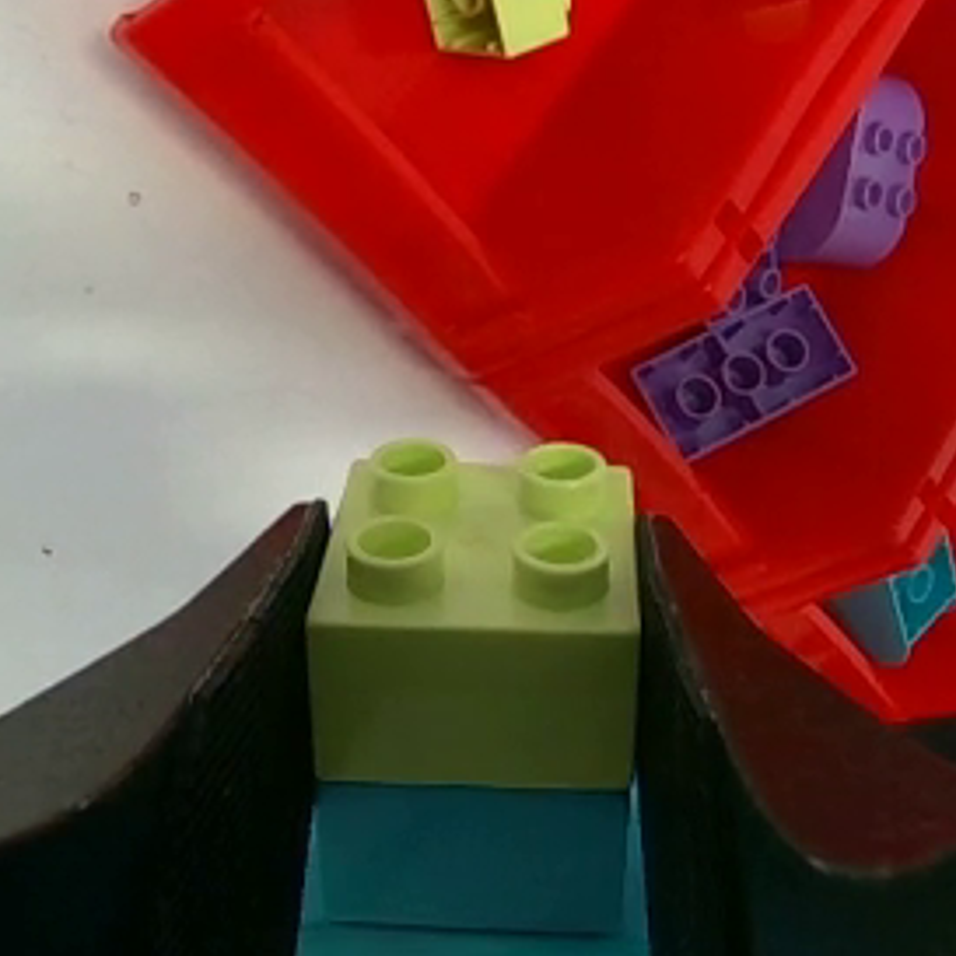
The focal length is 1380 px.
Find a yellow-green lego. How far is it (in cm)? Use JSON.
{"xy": [478, 586], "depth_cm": 13.2}
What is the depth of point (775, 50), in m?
0.331
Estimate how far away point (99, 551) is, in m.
0.316
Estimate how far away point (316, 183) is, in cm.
29.5
